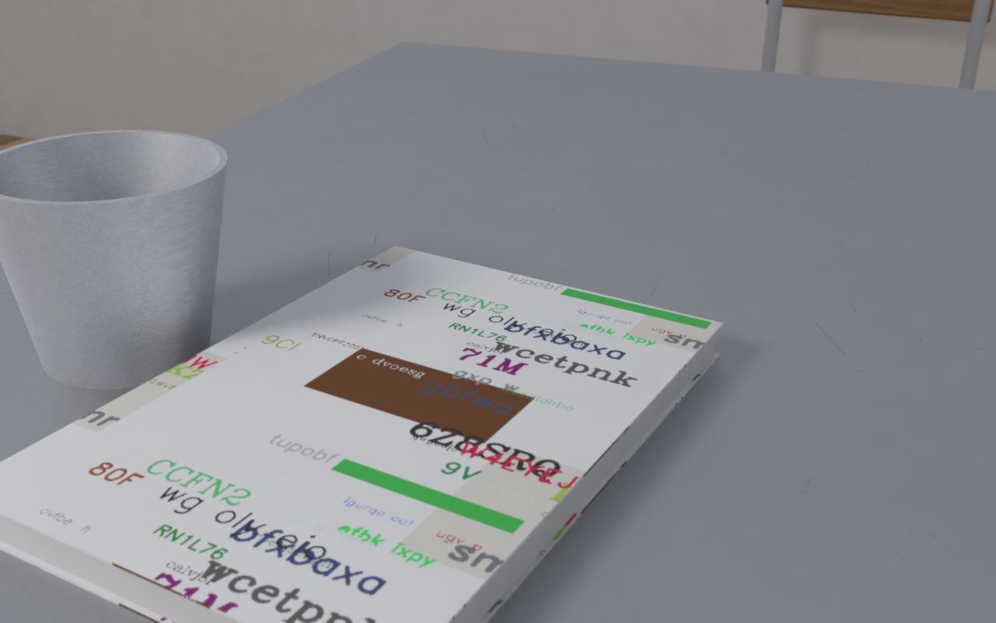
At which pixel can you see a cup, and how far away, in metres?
(113, 257), 0.390 metres

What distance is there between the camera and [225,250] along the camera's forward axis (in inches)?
21.63

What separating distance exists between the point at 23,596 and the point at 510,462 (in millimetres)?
146

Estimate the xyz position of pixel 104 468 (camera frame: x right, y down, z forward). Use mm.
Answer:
(-122, 48, 345)

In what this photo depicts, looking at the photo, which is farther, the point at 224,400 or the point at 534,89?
the point at 534,89

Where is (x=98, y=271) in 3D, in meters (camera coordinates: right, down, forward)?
(-0.140, -0.014, 0.391)

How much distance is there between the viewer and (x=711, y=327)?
17.47 inches

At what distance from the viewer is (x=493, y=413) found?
1.246 feet

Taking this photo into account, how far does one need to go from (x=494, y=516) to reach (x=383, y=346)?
4.59 inches

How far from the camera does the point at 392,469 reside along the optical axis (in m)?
0.347

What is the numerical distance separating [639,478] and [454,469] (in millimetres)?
65

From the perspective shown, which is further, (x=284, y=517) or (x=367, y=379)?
(x=367, y=379)

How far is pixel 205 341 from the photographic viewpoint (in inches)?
17.42

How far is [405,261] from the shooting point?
50.1cm

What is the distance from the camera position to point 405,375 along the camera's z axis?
1.323 ft

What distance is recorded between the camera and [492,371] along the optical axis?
1.337 ft

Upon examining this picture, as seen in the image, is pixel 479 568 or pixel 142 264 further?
pixel 142 264

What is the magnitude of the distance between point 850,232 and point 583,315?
205 mm
